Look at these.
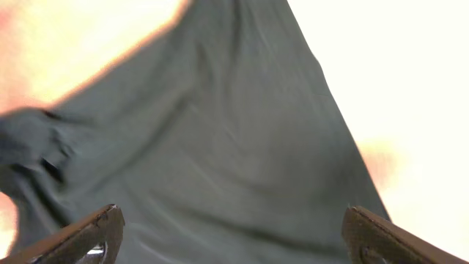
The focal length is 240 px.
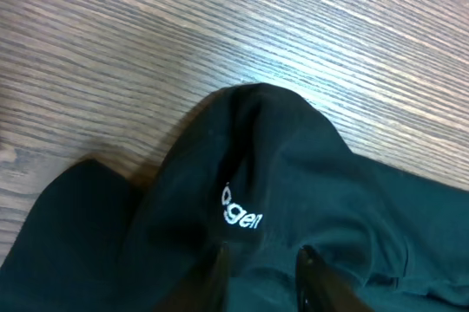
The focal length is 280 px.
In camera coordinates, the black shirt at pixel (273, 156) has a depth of 16 cm.
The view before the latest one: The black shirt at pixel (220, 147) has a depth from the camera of 28 cm.
